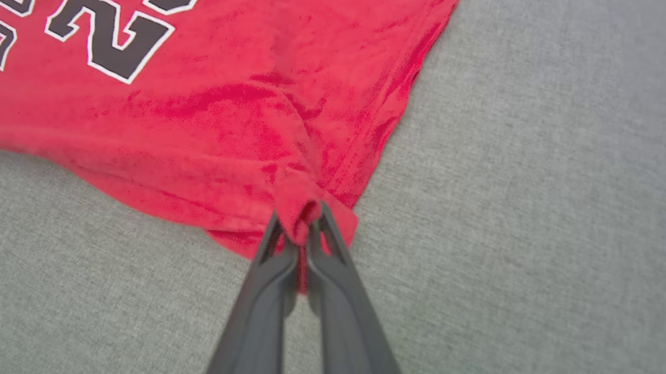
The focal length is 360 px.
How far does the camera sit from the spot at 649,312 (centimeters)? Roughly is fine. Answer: 16 cm.
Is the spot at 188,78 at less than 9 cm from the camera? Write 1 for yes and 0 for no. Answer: 0
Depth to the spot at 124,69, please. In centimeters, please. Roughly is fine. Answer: The depth is 19 cm.
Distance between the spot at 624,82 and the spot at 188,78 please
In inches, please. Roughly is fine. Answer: Around 10 in, point to point.
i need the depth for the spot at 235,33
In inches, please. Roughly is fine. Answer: 8 in, roughly.
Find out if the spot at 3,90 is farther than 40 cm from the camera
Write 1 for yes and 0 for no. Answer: 0
